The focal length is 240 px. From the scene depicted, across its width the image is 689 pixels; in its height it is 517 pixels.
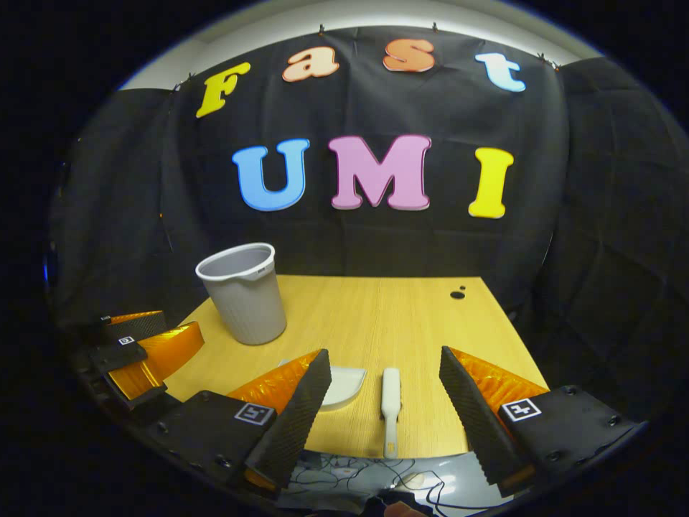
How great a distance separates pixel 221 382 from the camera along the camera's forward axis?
42.6 centimetres

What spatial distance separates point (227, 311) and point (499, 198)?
35.39 inches

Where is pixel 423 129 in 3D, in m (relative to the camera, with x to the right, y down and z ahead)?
(0.221, -0.448, 0.565)

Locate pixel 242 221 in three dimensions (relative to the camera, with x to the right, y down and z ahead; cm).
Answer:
(-41.4, -16.8, 85.6)

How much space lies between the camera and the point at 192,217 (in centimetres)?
85.5

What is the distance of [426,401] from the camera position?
36.0 centimetres

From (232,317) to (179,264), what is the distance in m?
0.628

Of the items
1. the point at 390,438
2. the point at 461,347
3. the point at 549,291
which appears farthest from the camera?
the point at 549,291

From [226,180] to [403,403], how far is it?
979mm

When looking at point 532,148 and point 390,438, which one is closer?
point 390,438

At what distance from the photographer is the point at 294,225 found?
0.826 meters

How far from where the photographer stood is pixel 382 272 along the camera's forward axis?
0.873 m

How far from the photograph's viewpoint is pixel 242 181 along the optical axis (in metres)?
0.764

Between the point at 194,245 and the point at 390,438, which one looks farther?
the point at 194,245

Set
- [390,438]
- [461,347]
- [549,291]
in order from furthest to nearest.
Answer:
1. [549,291]
2. [461,347]
3. [390,438]

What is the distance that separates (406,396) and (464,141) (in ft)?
2.627

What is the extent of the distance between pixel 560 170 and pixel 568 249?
0.355m

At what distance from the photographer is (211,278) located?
444 mm

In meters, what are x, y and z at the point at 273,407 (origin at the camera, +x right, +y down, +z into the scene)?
(-0.035, 0.074, 0.079)

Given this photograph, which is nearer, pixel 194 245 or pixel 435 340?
pixel 435 340

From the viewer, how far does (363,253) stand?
83.8 centimetres

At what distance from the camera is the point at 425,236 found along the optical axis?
0.759 m

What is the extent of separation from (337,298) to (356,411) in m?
0.465
